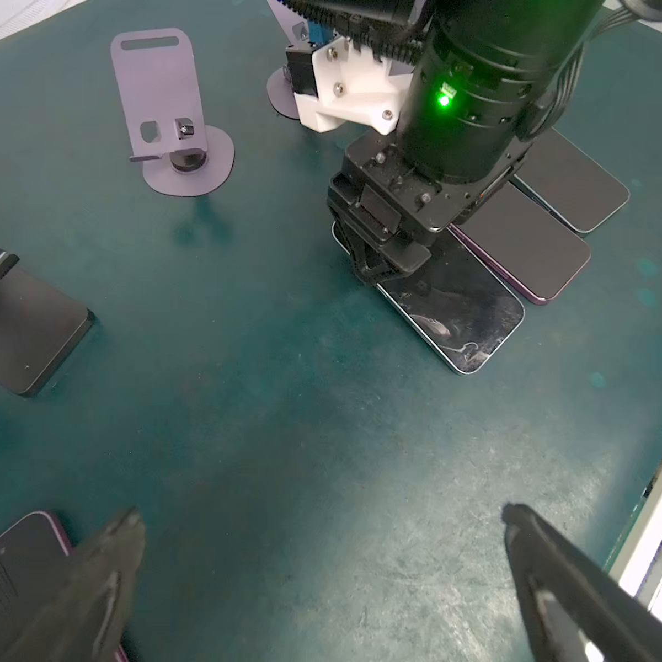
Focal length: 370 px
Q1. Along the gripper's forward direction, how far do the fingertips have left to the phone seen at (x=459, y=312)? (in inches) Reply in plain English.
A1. The axial distance from the jaws to the phone seen at (x=459, y=312) is 8 in.

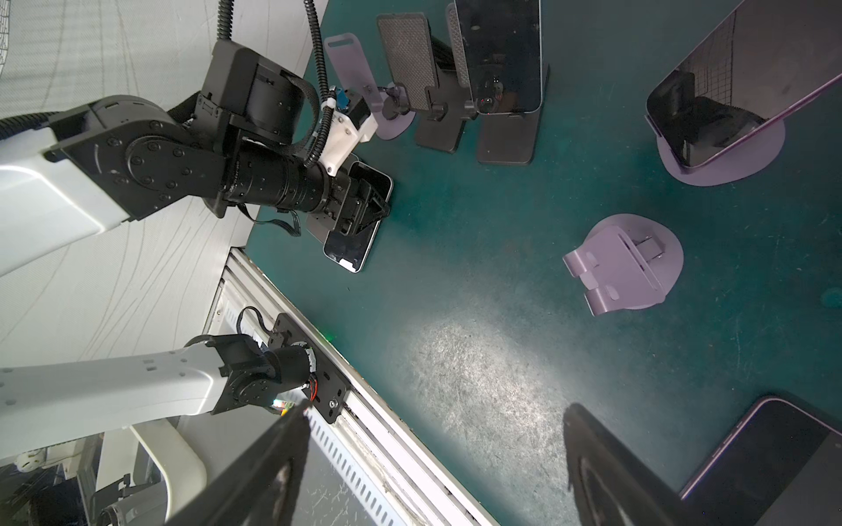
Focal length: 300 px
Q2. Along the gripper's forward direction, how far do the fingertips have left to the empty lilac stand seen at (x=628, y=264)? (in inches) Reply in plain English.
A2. The axial distance from the jaws to the empty lilac stand seen at (x=628, y=264) is 5 in.

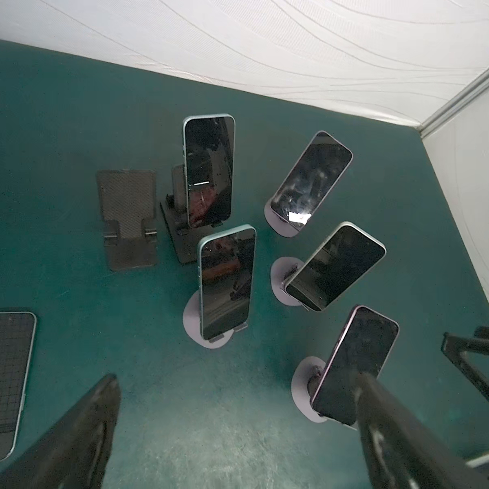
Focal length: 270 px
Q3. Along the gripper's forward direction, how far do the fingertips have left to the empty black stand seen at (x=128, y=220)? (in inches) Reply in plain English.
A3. The axial distance from the jaws to the empty black stand seen at (x=128, y=220) is 11 in.

